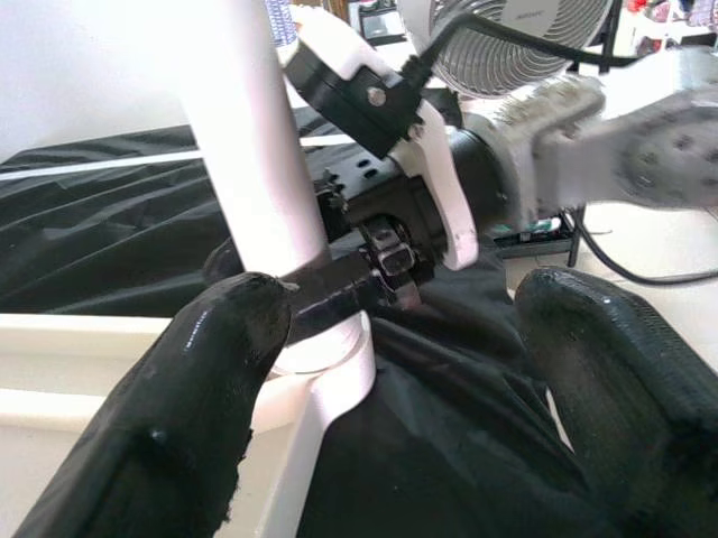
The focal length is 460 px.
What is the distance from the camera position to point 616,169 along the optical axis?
18.5 centimetres

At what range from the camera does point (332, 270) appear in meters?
0.177

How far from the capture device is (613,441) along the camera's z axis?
66 mm

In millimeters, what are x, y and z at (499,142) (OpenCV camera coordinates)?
(55, -52, 186)

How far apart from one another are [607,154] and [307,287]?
130 millimetres

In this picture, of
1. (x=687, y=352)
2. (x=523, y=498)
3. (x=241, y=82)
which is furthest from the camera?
(x=523, y=498)

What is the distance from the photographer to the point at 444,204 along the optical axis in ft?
0.567

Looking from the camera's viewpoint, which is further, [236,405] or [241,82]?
[241,82]

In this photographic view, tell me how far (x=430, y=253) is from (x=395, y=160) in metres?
0.039

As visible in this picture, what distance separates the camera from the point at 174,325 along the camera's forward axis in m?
0.073

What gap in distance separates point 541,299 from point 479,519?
0.490 ft

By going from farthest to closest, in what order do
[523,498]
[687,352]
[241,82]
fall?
[523,498] → [241,82] → [687,352]

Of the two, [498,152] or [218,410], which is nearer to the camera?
[218,410]

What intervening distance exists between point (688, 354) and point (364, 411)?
20.3 centimetres

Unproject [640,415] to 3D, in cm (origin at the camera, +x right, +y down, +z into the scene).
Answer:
(3.7, 2.0, 6.2)

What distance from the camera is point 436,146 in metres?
0.166

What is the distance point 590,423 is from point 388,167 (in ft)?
0.423

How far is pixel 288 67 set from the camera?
15.2cm

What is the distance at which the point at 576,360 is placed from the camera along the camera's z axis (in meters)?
0.076

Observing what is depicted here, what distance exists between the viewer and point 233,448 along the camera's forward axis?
0.236 ft

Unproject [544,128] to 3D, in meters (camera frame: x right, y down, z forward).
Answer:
(0.073, -0.057, 0.183)

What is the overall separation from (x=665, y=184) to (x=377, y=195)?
11.4 cm

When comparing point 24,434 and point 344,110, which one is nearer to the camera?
point 344,110
